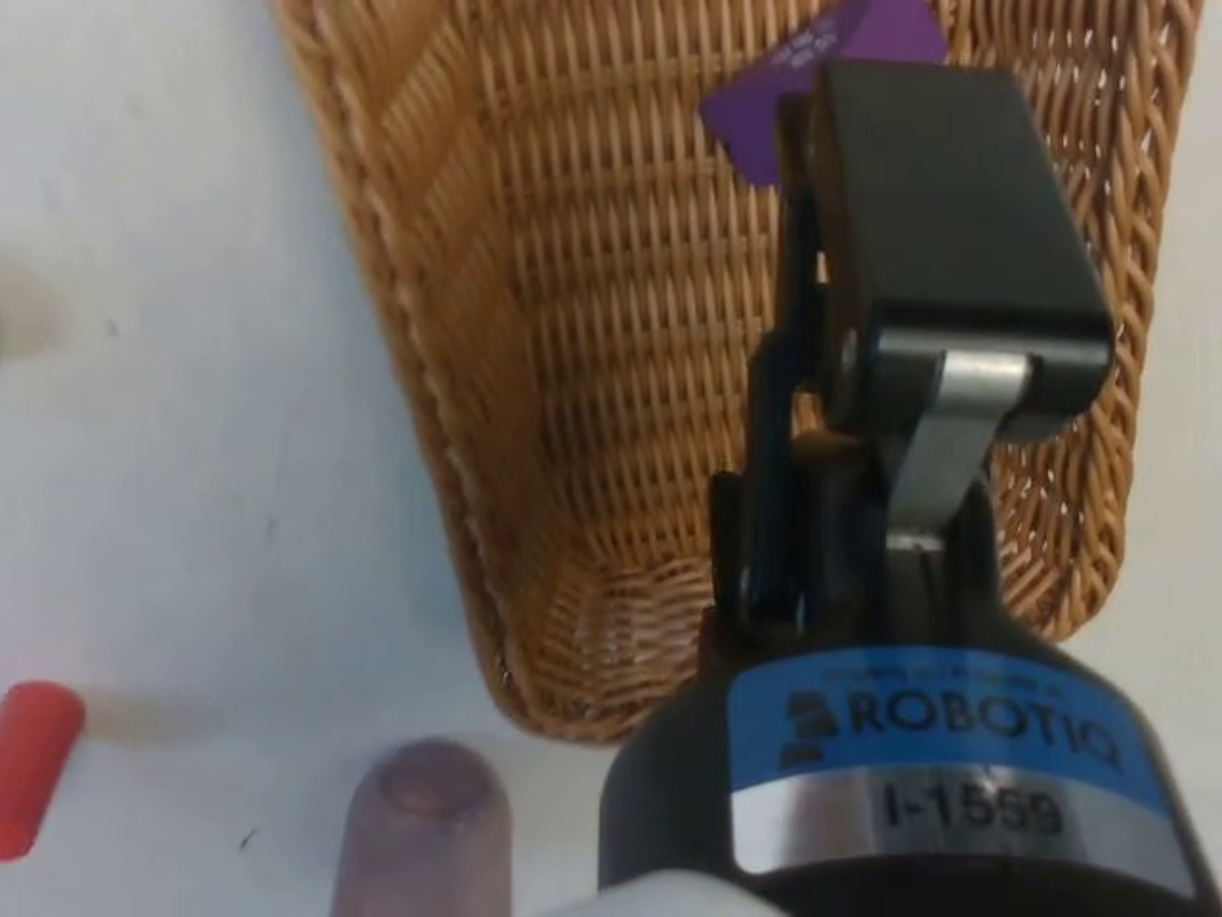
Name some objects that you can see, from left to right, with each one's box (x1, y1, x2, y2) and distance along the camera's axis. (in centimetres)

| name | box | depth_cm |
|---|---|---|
| red cylinder | [0, 682, 86, 862] | 42.1 |
| brown wicker basket | [273, 0, 1203, 741] | 33.2 |
| translucent purple bottle | [332, 741, 512, 917] | 43.5 |
| purple box | [701, 0, 949, 187] | 30.1 |

